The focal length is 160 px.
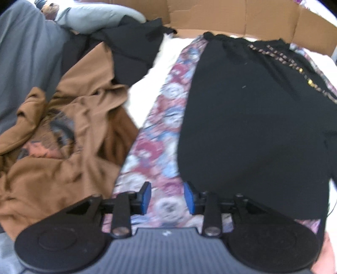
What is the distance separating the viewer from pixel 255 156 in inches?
8.23

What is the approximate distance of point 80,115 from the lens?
10.31 inches

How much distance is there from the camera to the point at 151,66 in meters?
0.331

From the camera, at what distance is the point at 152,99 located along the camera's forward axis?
0.971ft

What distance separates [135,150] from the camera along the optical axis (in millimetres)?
221

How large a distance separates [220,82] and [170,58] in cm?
15.2

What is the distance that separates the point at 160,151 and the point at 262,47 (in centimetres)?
40.6

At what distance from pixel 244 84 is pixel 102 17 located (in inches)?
15.76

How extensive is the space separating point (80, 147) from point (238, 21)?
2.145ft

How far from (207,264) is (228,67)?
1.132ft

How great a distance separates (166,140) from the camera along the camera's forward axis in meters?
0.244

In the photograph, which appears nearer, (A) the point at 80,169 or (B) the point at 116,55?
(A) the point at 80,169

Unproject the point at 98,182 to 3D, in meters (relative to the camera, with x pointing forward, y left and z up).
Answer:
(0.205, 0.100, -0.057)

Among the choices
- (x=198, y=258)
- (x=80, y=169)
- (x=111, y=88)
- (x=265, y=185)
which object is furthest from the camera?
(x=111, y=88)

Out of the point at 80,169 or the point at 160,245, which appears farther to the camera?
the point at 80,169

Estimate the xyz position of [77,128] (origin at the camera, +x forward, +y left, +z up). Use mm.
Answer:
(250, 164, 26)

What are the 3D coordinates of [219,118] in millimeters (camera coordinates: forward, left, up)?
(248, -84, 41)

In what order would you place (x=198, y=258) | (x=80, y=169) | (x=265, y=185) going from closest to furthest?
(x=198, y=258)
(x=265, y=185)
(x=80, y=169)

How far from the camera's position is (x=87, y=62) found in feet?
0.949

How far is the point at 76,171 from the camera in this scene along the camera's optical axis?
0.226 metres

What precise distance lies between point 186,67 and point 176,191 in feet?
0.815

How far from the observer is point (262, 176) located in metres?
0.195

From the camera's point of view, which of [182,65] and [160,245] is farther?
[182,65]
